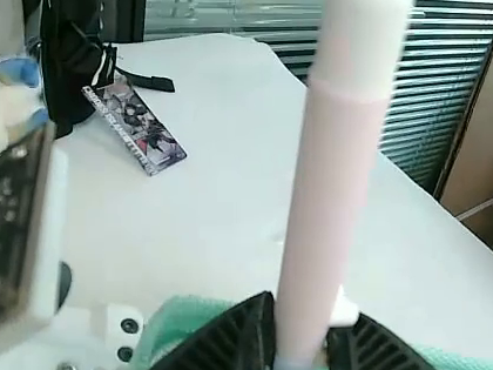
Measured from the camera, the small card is 49 cm away.
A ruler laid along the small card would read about 9 cm.
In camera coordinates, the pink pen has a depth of 9 cm.
